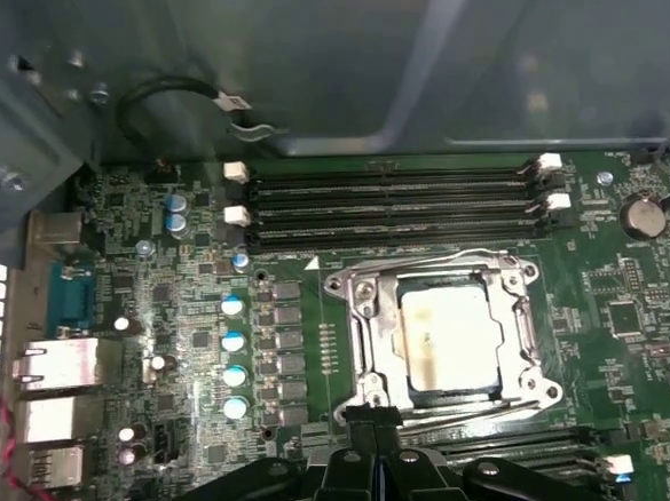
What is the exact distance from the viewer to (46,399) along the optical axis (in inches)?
6.22

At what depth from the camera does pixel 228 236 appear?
18.9cm

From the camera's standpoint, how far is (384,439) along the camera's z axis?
13.1 centimetres

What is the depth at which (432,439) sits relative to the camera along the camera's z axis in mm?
192

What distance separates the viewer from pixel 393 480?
0.105 meters

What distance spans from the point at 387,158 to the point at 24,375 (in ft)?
0.574

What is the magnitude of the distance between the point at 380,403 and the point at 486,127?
135mm

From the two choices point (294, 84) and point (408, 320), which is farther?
point (408, 320)

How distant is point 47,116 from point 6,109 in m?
0.017

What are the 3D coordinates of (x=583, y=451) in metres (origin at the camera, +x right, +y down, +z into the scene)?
(0.109, 0.088, 0.194)

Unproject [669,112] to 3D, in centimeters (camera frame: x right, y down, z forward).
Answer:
(15.9, -6.6, 20.9)

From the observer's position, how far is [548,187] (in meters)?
0.214

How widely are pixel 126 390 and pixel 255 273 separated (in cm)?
7.1

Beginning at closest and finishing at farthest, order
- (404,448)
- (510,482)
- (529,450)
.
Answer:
(510,482), (404,448), (529,450)

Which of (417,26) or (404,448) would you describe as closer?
(404,448)

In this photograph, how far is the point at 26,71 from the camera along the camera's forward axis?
0.412ft

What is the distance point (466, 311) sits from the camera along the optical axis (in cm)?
20.1

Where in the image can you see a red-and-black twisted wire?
(14, 483)
